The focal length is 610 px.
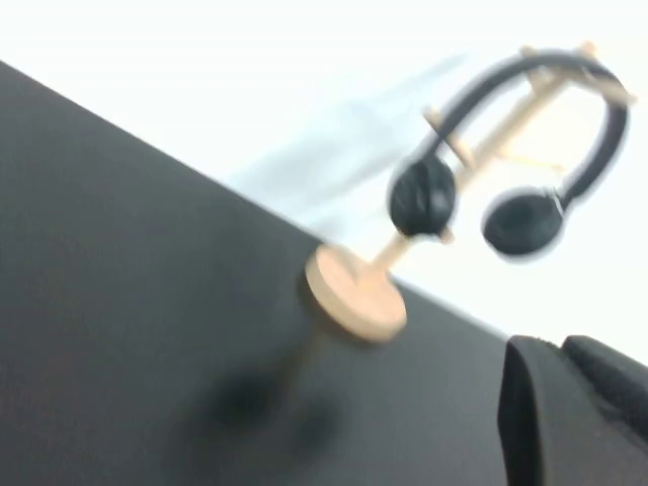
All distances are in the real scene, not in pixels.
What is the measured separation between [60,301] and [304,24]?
334 mm

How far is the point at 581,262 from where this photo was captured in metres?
0.724

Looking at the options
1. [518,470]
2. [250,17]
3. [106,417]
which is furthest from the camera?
[250,17]

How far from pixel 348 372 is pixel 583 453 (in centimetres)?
41.0

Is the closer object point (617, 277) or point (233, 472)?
point (233, 472)

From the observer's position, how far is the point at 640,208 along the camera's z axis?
26.77 inches

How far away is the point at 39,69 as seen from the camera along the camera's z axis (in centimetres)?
56.4

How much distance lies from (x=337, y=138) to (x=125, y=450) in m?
0.393

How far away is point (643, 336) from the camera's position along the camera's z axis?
79.8 cm

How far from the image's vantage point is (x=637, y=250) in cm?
71.6

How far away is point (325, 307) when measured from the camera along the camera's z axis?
0.542m

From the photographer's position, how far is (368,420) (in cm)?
44.0

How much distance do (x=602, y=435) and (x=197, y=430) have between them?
0.964 ft

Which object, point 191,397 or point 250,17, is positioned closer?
point 191,397

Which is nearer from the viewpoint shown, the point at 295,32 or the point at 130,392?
the point at 130,392

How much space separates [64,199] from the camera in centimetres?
43.9

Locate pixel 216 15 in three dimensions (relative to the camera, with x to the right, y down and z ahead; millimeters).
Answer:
(-90, -209, 548)

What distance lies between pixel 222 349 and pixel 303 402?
6.5 cm

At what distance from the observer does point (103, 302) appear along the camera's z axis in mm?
380

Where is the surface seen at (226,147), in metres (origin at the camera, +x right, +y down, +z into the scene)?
(-0.091, -0.104, 0.616)

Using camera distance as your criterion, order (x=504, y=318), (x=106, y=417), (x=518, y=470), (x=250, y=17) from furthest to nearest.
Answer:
(x=504, y=318)
(x=250, y=17)
(x=106, y=417)
(x=518, y=470)

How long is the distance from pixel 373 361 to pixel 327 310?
6.2cm

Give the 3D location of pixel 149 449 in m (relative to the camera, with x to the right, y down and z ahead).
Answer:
(-0.086, 0.101, 0.315)
